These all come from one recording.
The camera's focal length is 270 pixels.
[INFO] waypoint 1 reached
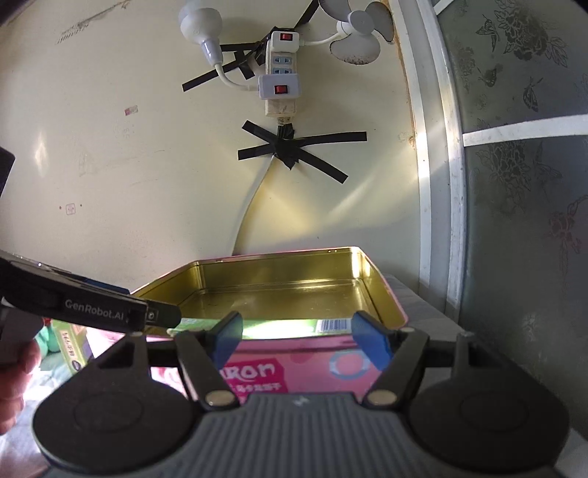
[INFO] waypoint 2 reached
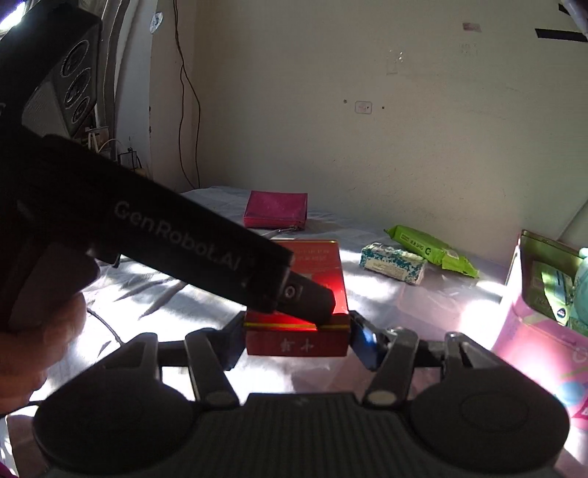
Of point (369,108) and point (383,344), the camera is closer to point (383,344).
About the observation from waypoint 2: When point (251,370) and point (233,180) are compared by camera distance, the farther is point (233,180).
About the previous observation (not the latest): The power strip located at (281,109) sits 411 mm from the camera.
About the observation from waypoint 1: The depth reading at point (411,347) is 79 mm.
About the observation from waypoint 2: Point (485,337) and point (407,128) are 363 mm apart.
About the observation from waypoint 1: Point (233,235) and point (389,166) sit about 323 mm from each other.
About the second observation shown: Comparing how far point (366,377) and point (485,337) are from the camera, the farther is point (485,337).
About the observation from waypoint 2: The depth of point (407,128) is 417 mm.
